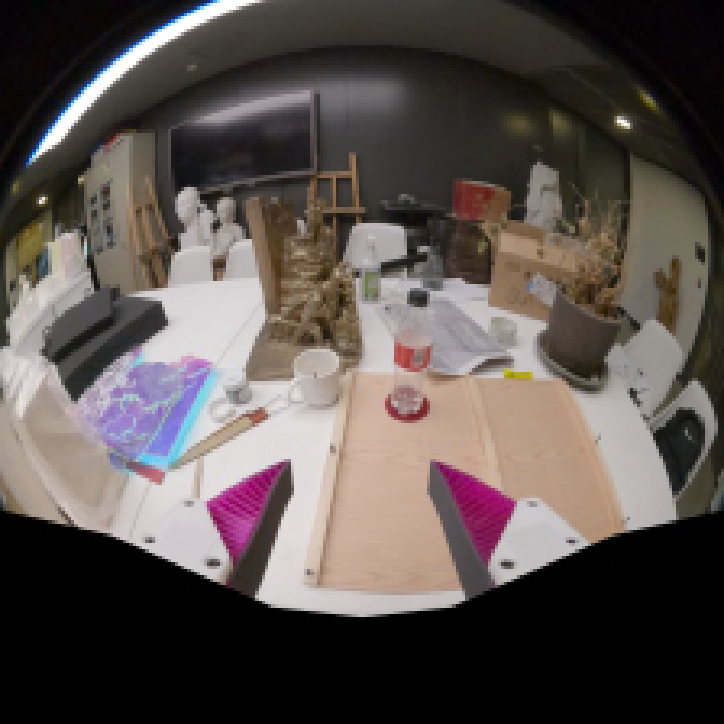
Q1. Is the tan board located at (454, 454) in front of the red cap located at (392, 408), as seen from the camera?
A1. yes

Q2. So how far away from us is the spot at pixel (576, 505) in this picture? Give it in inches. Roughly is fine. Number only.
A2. 13

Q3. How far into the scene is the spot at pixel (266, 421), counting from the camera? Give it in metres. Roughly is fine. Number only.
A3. 0.52

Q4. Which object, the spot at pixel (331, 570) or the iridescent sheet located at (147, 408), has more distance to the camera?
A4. iridescent sheet located at (147, 408)

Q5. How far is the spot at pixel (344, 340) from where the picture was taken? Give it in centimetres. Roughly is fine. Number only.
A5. 63

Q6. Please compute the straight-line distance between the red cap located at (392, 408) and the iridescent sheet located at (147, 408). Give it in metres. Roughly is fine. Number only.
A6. 0.54

